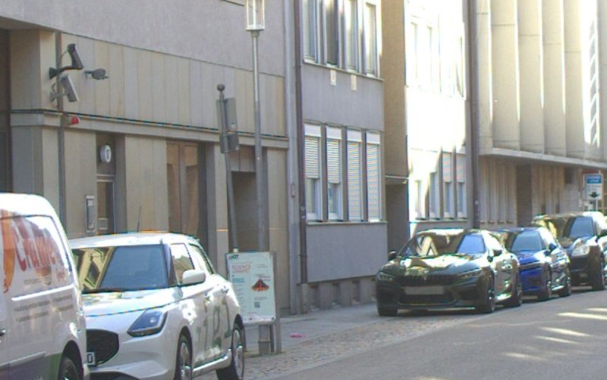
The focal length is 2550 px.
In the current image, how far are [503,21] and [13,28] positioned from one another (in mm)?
29594

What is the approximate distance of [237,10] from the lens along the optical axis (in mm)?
37725

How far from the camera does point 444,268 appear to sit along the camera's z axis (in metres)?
41.5

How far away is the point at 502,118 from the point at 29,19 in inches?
1184

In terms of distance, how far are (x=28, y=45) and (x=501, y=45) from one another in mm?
29134

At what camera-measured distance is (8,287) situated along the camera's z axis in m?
16.0

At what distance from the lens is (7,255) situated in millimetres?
16753

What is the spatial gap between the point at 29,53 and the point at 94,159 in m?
1.71

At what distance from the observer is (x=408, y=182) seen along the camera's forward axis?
160 ft

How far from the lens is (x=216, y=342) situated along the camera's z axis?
72.8 feet

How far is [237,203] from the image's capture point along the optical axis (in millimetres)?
37529

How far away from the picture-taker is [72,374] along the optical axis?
1779 cm

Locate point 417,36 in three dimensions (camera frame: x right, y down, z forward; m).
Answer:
(2.29, -3.06, 51.32)

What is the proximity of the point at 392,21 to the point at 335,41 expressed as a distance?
4277 millimetres

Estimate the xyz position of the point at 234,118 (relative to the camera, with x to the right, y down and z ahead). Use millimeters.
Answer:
(-1011, -1031, 37310)

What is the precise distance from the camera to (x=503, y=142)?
2293 inches

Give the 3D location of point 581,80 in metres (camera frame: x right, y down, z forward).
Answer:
(7.47, -2.93, 68.79)

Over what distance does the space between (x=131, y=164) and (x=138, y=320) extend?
1189 centimetres
